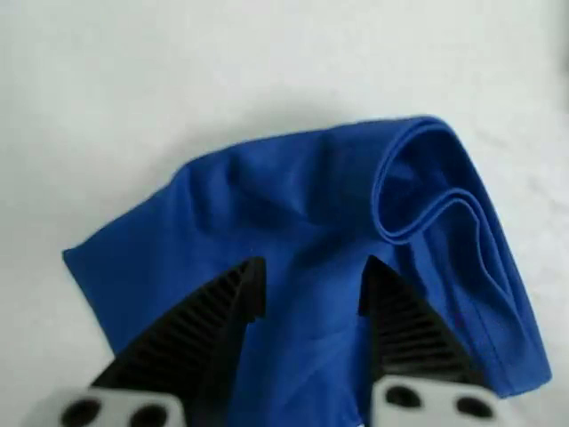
the surface at <561, 44> range from camera ... 17.9cm
range to the surface at <145, 255> ... 18.7cm
the surface at <115, 38> depth value ... 18.0cm
depth to the surface at <460, 218> ... 17.7cm
camera range to the surface at <500, 98> ... 18.2cm
depth of the surface at <52, 334> ... 19.4cm
